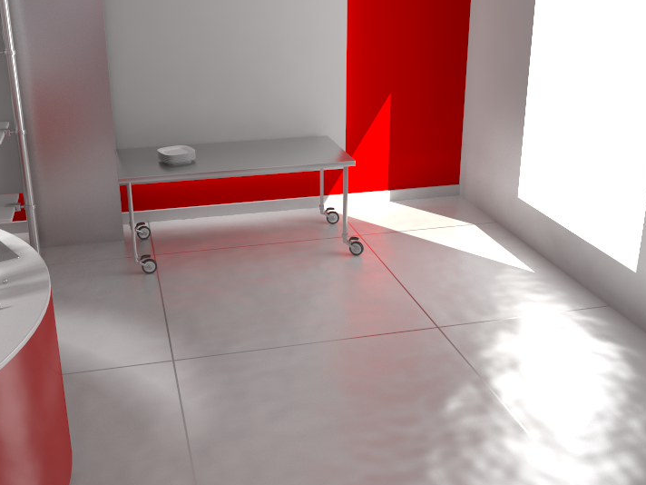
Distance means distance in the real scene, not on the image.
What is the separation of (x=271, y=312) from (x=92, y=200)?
5.81 feet

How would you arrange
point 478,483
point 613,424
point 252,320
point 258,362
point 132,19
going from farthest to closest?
point 132,19 → point 252,320 → point 258,362 → point 613,424 → point 478,483

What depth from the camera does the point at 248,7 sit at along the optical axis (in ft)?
18.2

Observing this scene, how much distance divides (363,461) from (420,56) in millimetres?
3781

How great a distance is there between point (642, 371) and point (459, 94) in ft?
10.0

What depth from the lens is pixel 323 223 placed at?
20.3 ft

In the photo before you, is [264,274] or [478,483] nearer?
[478,483]

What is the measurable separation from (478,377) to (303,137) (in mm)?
2511

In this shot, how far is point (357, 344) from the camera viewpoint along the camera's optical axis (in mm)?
4434

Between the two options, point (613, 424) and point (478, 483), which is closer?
point (478, 483)

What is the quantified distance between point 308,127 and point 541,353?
2.54m

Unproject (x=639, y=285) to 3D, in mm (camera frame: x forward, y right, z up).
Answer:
(4588, 1787, -243)

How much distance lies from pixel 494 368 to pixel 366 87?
2.87 meters

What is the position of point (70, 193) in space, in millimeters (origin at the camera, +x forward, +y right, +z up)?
(5637, -1782, 349)

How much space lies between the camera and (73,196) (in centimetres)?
565

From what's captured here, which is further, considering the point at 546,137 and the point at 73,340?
the point at 546,137

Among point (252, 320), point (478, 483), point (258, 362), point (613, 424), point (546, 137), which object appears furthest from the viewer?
point (546, 137)

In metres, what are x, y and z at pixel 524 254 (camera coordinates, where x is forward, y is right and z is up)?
(5.63, 1.40, -0.08)

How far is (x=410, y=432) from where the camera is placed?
3677 millimetres

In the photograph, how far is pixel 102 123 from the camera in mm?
5519

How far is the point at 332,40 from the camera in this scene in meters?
5.80

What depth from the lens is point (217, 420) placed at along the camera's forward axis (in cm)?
375

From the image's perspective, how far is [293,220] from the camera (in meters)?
6.27
